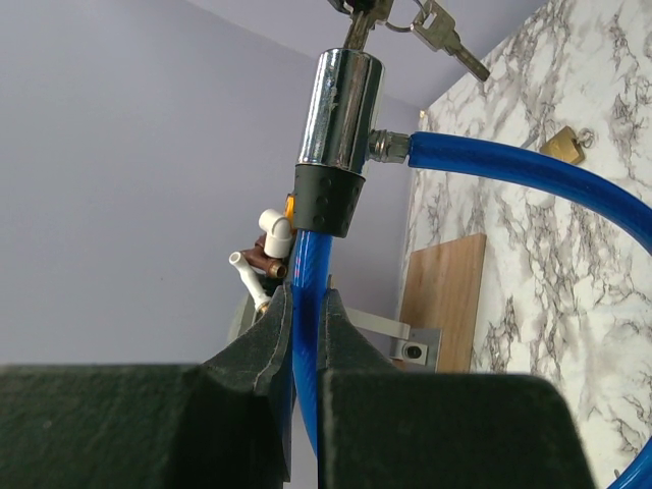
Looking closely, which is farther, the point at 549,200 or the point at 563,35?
the point at 563,35

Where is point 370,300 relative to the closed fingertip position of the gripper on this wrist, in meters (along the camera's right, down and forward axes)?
(0.100, 0.095, 0.753)

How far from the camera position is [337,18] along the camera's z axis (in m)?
0.884

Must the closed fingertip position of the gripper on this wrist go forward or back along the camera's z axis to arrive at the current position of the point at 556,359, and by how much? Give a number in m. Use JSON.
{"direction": "forward", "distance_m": 0.354}

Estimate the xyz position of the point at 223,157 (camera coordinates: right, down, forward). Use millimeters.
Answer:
(-223, -195, 845)

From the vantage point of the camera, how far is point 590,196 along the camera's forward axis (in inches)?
5.58

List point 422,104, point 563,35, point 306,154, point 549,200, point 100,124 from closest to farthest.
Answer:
1. point 306,154
2. point 549,200
3. point 563,35
4. point 100,124
5. point 422,104

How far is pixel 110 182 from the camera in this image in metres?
0.751

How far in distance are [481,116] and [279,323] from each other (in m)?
0.831

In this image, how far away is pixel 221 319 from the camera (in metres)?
0.766

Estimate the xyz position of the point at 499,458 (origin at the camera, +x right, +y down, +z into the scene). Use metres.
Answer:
(0.013, 0.016, 0.029)

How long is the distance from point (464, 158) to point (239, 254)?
1.598ft

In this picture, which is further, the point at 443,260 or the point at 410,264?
the point at 410,264

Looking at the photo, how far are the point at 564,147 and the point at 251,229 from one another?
57.5 centimetres

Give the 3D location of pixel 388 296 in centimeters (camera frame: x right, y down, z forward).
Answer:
(13.8, 10.9, 91.9)

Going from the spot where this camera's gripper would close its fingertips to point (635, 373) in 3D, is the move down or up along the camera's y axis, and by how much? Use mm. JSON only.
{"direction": "down", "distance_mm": 112}

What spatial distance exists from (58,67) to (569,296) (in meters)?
0.967

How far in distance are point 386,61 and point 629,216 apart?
0.942 meters

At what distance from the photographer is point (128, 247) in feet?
2.417

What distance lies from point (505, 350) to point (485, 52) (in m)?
0.677

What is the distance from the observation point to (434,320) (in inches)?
29.21

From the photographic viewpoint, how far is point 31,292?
665mm

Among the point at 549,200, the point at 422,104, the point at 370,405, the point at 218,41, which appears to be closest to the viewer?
the point at 370,405

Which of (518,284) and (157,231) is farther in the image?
(157,231)

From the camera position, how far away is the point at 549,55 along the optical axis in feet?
2.225

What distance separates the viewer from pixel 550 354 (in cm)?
51.3

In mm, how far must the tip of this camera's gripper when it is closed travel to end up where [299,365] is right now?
25
